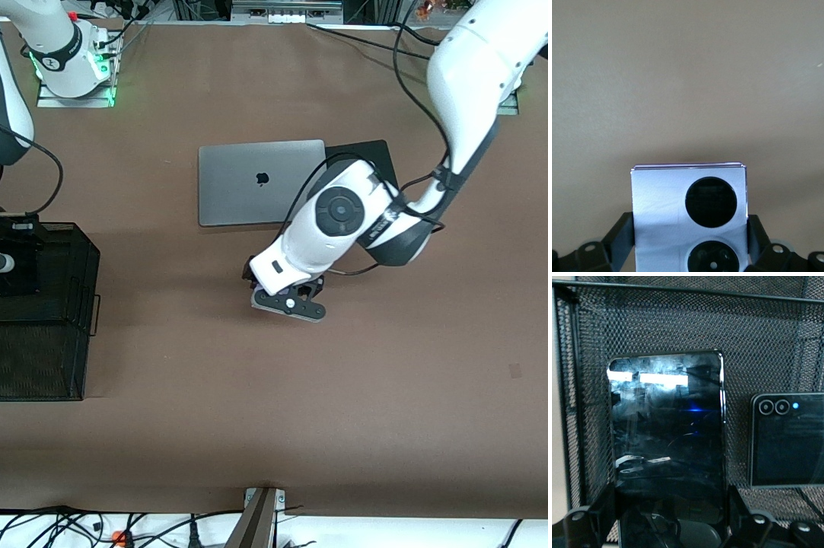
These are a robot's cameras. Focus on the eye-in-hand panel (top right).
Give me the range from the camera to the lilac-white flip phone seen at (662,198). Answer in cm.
13.7 cm

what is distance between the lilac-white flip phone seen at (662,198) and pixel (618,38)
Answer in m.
0.185 m

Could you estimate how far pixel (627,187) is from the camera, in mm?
246 mm

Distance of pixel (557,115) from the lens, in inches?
9.1 in

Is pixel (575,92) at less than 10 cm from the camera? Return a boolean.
false

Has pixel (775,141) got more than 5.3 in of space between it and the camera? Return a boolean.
true

